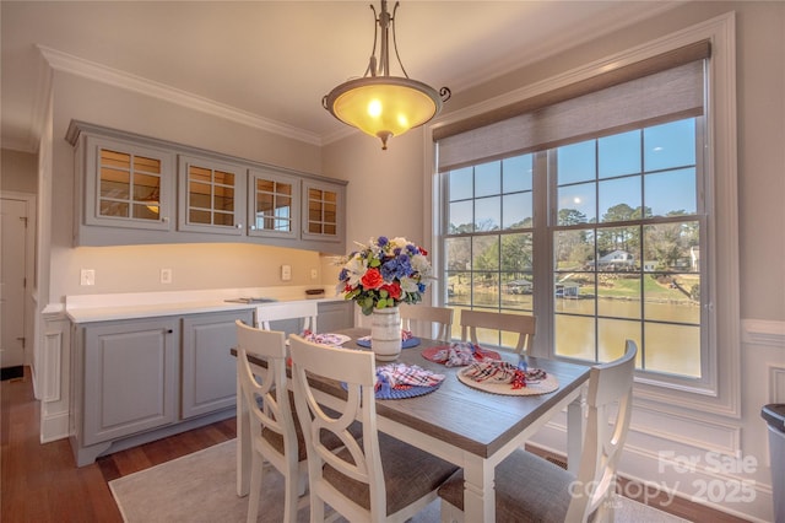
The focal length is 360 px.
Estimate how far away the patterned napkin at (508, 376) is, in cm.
140.5
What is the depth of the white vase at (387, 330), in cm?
169.1
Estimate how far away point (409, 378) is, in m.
1.371
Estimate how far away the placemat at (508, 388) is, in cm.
130.9
